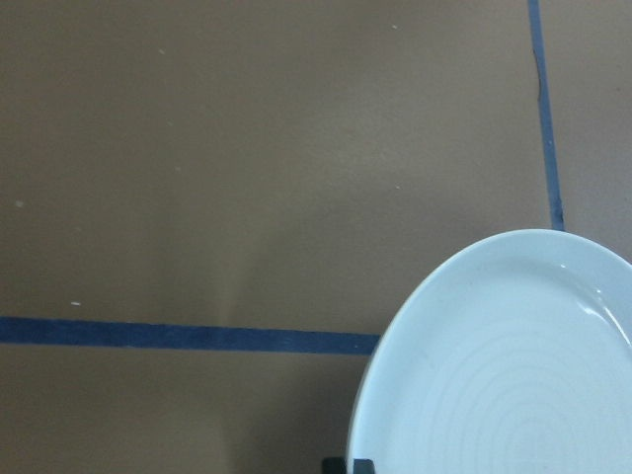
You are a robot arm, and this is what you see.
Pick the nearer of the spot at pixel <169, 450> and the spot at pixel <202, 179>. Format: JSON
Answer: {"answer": "spot at pixel <169, 450>"}
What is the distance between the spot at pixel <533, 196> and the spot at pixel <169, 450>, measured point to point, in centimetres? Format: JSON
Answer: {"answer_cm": 23.9}
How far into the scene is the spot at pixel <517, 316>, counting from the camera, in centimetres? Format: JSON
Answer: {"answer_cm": 20.0}
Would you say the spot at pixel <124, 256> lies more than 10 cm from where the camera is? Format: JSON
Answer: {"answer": true}
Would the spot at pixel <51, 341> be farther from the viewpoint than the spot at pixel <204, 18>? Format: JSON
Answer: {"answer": false}
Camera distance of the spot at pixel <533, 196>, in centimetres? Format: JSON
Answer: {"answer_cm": 27.7}
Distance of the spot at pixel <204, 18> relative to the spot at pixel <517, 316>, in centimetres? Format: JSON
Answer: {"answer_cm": 20.3}
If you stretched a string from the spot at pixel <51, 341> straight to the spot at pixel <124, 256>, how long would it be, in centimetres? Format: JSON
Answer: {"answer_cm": 4.1}
